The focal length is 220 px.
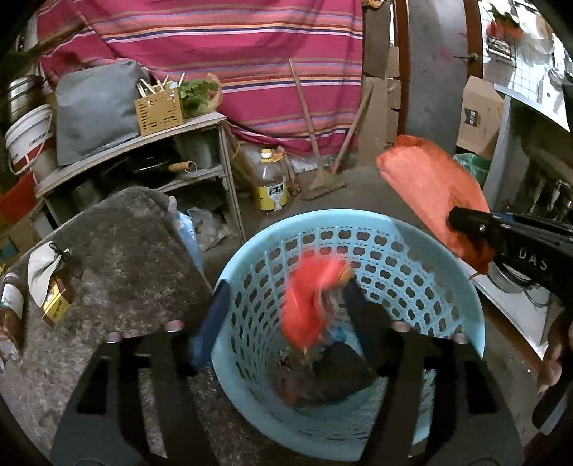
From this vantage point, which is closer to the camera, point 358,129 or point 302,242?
point 302,242

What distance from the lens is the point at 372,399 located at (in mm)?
248

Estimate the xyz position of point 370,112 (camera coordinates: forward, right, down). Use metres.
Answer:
(1.321, 0.589, -0.810)

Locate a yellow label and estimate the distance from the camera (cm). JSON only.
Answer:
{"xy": [271, 185], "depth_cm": 102.5}

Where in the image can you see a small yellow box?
[56, 305]

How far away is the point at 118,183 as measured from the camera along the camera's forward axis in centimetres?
74.6

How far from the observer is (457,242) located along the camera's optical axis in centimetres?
13.9

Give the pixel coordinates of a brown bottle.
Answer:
(11,308)

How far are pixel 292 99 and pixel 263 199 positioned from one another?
604 mm

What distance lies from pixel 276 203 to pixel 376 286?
82.4 cm

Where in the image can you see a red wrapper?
(312, 301)

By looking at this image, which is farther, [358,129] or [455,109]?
[358,129]

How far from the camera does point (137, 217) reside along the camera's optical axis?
282mm

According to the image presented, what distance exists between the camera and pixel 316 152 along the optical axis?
48.29 inches

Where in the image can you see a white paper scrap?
(41, 271)

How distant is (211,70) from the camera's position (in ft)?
2.673

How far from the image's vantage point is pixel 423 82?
0.939m

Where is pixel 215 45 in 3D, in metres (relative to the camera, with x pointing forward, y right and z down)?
(0.732, -0.333, -0.853)

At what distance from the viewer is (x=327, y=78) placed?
109.4cm

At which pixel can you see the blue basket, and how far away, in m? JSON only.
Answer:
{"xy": [412, 229], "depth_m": 0.228}

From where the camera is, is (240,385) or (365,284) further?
(365,284)

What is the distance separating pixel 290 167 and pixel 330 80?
0.607 metres

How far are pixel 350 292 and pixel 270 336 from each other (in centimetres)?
22.6
